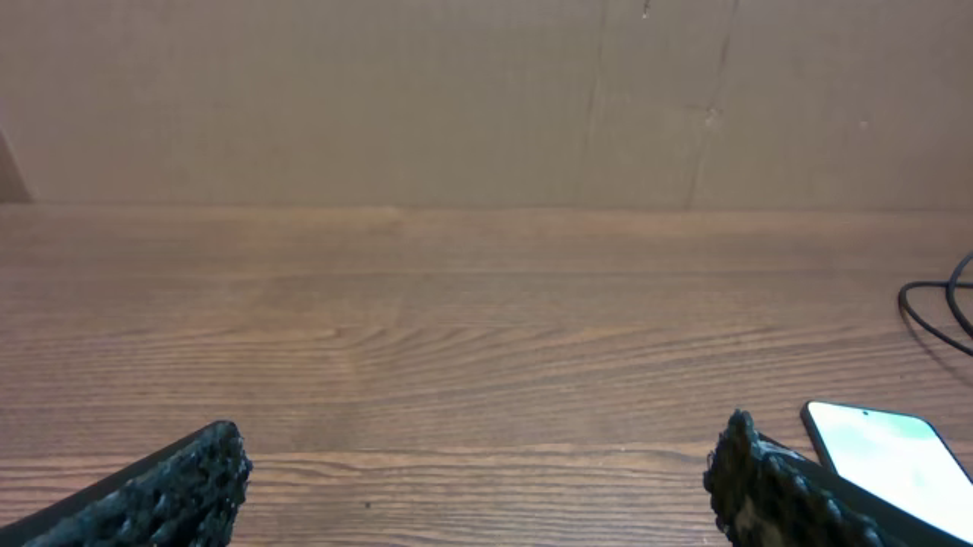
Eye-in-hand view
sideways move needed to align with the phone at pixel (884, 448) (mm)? It's 245 mm to the right.
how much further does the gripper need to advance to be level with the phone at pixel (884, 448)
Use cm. Estimated 15.3 cm.
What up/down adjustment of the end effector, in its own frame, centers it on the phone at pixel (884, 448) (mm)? It's 157 mm down in the gripper's frame.
